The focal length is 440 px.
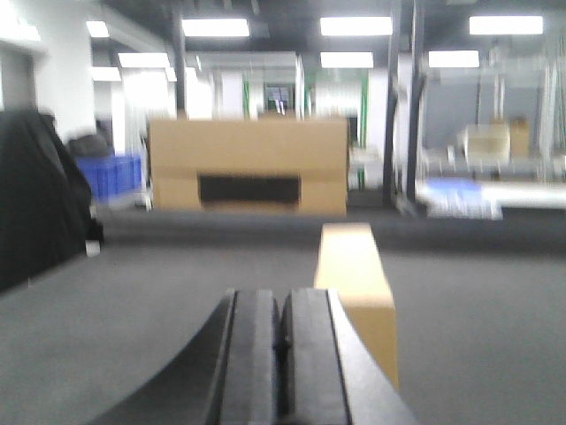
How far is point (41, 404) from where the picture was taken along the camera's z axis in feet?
1.376

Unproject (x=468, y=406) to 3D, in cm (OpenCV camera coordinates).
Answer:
(18.1, 20.3, 41.8)

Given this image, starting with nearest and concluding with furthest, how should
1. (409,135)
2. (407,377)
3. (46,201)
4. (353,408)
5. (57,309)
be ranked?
(353,408) → (407,377) → (57,309) → (46,201) → (409,135)

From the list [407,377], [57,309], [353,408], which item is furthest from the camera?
[57,309]

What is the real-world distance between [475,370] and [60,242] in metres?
1.049

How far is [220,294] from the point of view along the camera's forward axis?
0.706m

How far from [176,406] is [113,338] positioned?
54.4 cm

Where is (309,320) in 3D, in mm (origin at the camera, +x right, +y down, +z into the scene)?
(7, 27, 91)

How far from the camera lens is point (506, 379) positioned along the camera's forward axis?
46.4 cm

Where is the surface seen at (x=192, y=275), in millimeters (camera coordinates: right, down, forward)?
(-154, 153, 800)

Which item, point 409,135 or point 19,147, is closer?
point 19,147

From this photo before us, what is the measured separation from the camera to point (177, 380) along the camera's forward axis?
0.247 ft

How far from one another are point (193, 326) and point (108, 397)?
0.170 m

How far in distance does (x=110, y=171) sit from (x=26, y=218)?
610 millimetres

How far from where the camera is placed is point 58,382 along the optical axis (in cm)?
45.6

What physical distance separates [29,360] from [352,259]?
0.392 metres

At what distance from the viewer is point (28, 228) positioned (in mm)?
1119

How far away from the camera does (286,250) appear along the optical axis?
97.0cm

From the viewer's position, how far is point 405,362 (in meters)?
0.499

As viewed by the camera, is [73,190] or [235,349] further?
[73,190]

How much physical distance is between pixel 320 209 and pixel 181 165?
0.343m

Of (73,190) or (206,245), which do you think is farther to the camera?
(73,190)

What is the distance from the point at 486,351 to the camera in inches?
20.65
